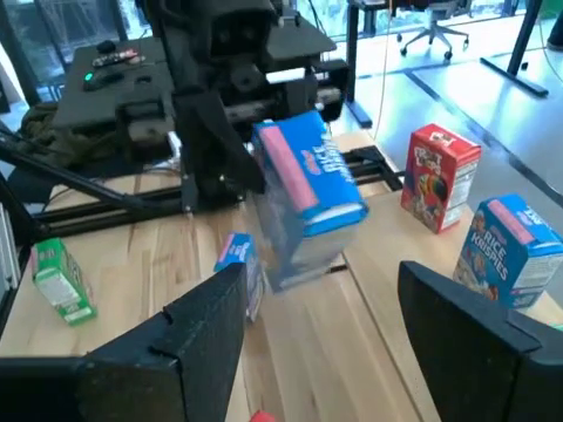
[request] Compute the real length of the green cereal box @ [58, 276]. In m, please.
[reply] It comes to about 0.14 metres.
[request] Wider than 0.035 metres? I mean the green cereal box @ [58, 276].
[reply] Yes.
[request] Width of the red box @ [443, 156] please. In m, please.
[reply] Around 0.08 metres, I'd say.
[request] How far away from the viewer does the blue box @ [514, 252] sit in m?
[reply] That's 0.33 metres.
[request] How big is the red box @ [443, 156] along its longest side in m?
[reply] It measures roughly 0.12 metres.
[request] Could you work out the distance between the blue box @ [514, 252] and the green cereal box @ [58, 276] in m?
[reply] I get 0.56 metres.
